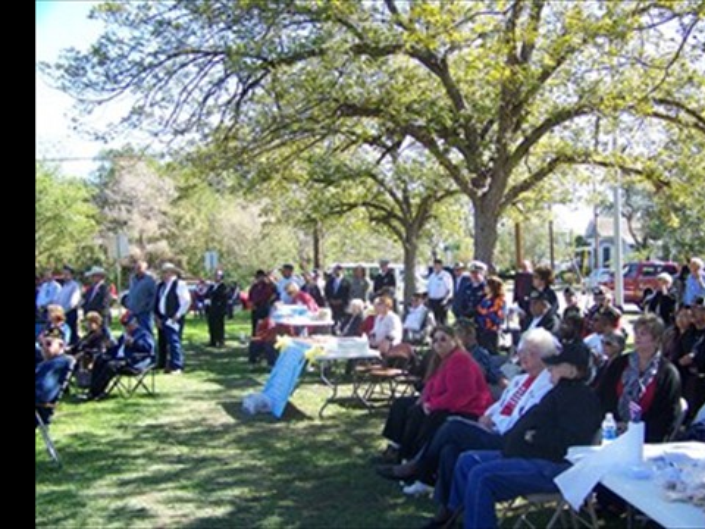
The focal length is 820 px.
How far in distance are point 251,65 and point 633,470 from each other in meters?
9.12

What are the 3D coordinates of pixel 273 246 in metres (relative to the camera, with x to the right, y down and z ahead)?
(-3.86, -0.90, 40.30)

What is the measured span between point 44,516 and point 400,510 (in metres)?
2.49

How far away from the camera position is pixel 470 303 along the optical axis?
12083 millimetres

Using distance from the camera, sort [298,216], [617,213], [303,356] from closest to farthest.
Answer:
[303,356] < [617,213] < [298,216]

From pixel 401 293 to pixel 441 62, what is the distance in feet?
62.1

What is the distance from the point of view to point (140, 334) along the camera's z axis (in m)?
10.9

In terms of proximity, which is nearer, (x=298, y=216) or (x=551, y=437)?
(x=551, y=437)

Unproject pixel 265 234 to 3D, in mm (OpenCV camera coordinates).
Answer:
(-3588, -1238, 33718)

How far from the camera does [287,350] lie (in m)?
10.0

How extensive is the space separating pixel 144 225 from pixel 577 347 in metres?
43.2

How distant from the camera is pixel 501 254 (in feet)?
233

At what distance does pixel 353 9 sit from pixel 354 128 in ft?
9.78

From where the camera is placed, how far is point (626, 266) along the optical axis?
3138 centimetres

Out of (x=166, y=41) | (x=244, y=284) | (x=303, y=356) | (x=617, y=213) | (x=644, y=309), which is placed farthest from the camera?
(x=244, y=284)

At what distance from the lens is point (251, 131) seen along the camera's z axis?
496 inches

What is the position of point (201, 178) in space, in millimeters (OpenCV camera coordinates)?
(-2501, -1429, 13684)

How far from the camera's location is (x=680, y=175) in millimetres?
14568

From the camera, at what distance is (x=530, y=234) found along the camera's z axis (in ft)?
250

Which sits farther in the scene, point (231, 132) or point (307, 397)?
point (231, 132)

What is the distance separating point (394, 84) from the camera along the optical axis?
43.7 ft

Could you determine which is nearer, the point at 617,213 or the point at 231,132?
the point at 231,132

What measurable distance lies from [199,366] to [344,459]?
729cm
